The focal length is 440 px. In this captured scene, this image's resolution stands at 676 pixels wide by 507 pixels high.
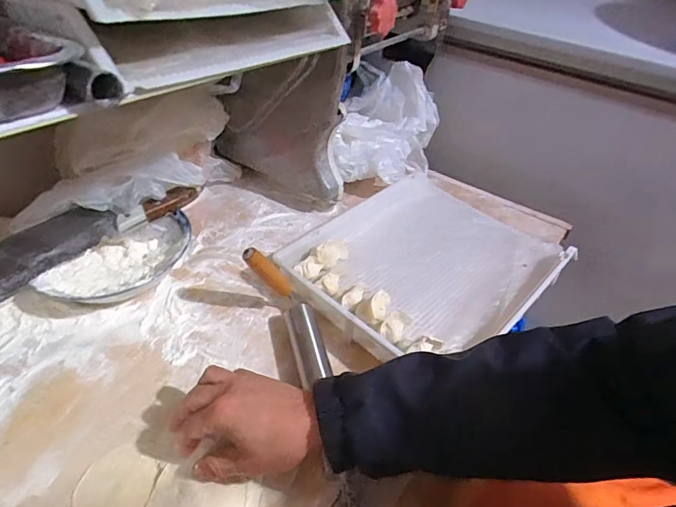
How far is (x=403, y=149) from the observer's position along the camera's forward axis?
2.622ft

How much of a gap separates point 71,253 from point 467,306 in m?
0.516

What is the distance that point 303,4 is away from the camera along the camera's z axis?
426 millimetres

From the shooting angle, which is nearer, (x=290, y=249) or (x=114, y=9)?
(x=114, y=9)

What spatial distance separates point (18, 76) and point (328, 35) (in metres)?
0.331

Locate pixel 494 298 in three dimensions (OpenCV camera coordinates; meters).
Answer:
(0.215, 0.062, 0.603)

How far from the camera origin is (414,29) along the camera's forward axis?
0.737 metres

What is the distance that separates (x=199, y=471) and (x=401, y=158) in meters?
0.594

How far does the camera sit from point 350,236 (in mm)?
661

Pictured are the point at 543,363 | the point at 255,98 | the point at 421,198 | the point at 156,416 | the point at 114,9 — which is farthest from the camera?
the point at 421,198

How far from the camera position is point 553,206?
2.730 feet

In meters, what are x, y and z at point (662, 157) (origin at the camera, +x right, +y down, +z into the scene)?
(0.530, -0.157, 0.719)

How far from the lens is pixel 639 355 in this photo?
0.331 meters

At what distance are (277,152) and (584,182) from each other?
55.8cm

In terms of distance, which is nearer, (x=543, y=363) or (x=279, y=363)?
(x=543, y=363)

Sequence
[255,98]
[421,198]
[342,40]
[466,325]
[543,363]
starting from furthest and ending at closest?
[421,198] > [255,98] > [466,325] > [342,40] > [543,363]

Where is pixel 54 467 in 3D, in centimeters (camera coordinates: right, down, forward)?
(-26.8, 20.2, 41.7)

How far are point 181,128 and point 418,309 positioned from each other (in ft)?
1.342

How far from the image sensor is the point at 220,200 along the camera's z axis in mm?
781

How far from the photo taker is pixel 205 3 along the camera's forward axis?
36.8 cm

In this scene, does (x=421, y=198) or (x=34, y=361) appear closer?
(x=34, y=361)

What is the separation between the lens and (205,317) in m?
0.571

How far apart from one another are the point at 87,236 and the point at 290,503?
41.7 centimetres
